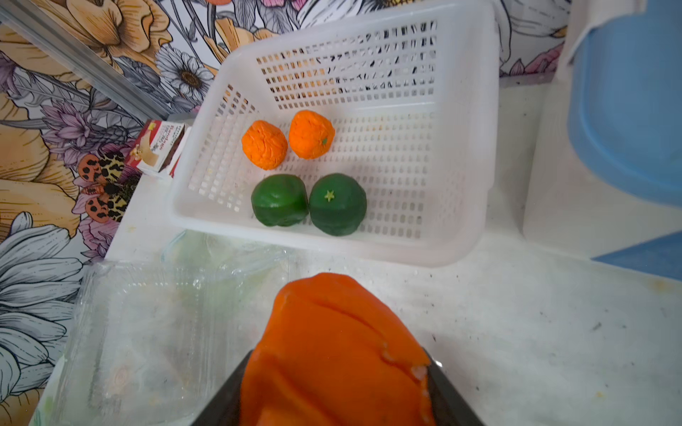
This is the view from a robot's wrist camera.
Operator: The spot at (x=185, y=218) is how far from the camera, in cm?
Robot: roughly 28.1cm
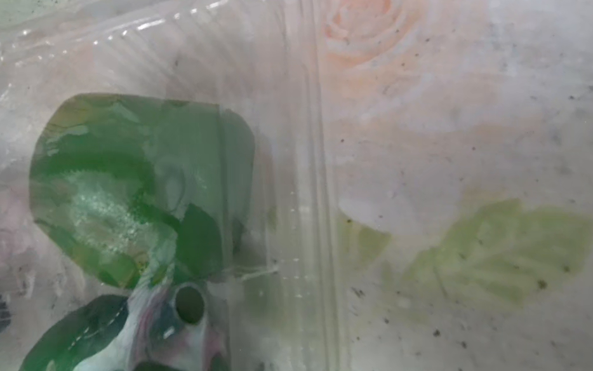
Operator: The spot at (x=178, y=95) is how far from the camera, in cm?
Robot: roughly 18.2cm
